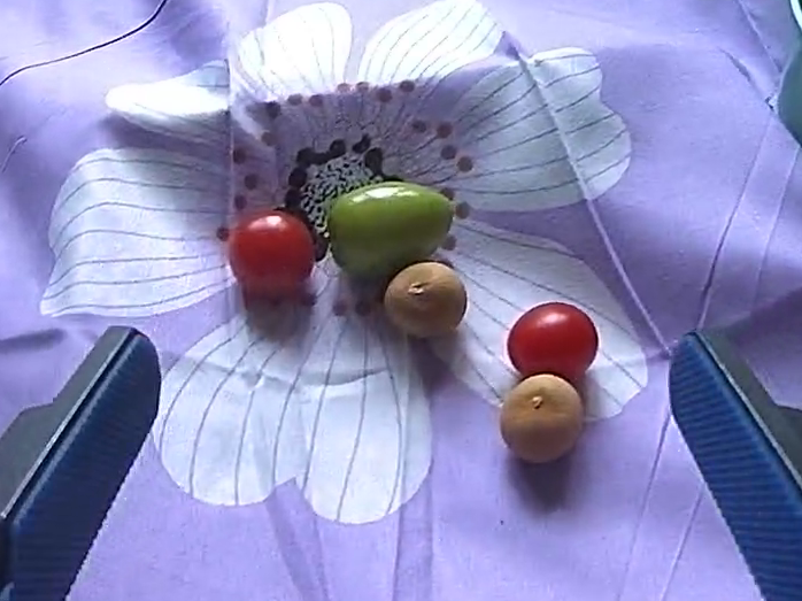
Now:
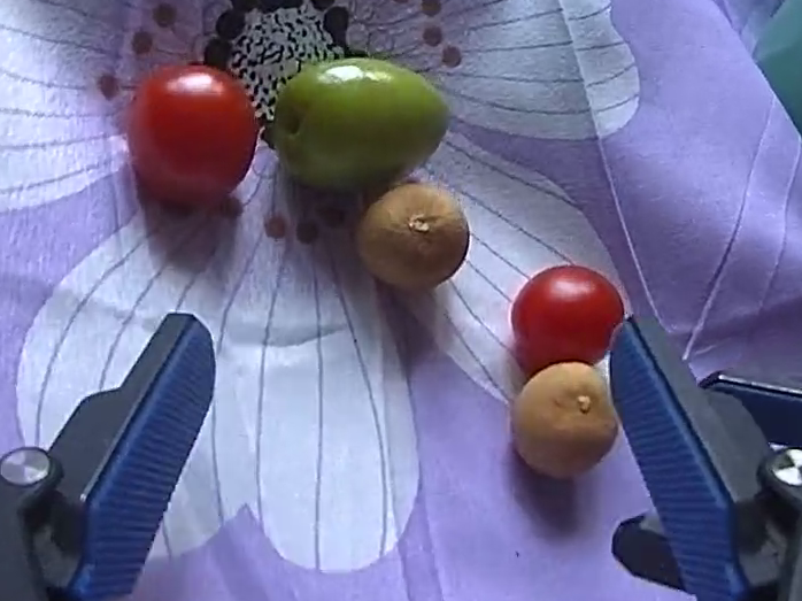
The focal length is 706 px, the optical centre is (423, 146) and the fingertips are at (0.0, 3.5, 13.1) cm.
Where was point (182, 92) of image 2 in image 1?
[258, 229]
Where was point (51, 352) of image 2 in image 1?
[176, 392]
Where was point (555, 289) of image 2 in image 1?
[538, 321]
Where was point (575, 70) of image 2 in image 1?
[562, 150]
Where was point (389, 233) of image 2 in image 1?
[396, 299]
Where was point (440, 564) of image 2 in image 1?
[436, 524]
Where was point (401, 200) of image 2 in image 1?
[406, 275]
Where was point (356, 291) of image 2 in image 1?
[395, 343]
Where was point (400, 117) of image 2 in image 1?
[406, 218]
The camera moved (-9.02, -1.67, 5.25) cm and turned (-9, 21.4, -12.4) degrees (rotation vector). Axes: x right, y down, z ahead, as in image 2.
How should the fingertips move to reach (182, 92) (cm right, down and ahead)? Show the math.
Same point in image 1: (258, 229)
Lens distortion: small
Without the rotation = (258, 229) rotated by (9, -21.4, 12.4) degrees = (-65, 46)
Parallax in x = -65 - 182 = -247 px
Pixels from centre = -65 - 423 = -488 px
Depth = (focal length * move right - pixels from centre * move ahead) / parallax = (706 * (-9.02) - (-488) * 5.25) / (-247) = (-6368.12 - (-2562)) / (-247) = -3806.12 / (-247) = 15.4 cm
Right of the camera: about -5.5 cm
Down from the camera: about -1.2 cm
Offset = (right, down, depth) - fingertips = (-5.5, -1.2, 15.4) - (0.0, 3.5, 13.1) = (-5.5, -4.7, 2.3) cm
Is that point where the fingertips would close? no
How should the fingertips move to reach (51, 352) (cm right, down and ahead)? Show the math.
Same point in image 1: (176, 392)
Lens distortion: noticeable, but triangulation still works here
Without the rotation = (176, 392) rotated by (9, -21.4, 12.4) degrees = (-213, 216)
Parallax in x = -213 - 51 = -264 px
Pixels from centre = -213 - 423 = -636 px
Depth = (focal length * move right - pixels from centre * move ahead) / parallax = (706 * (-9.02) - (-636) * 5.25) / (-264) = (-6368.12 - (-3339)) / (-264) = -3029.12 / (-264) = 11.5 cm
Right of the camera: about -7.0 cm
Down from the camera: about 3.9 cm
Offset = (right, down, depth) - fingertips = (-7.0, 3.9, 11.5) - (0.0, 3.5, 13.1) = (-7.0, 0.4, -1.6) cm
Is that point where the fingertips would close? no
